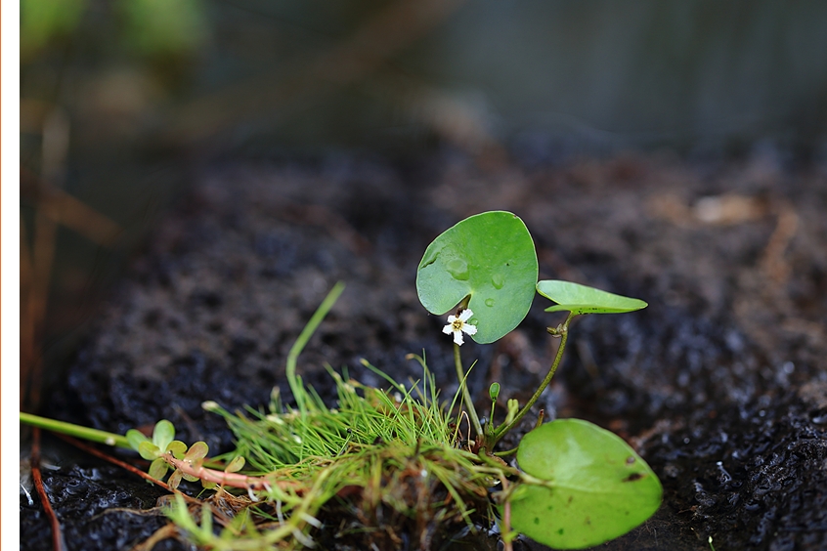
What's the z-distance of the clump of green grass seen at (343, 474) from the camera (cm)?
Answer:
20.7 cm.
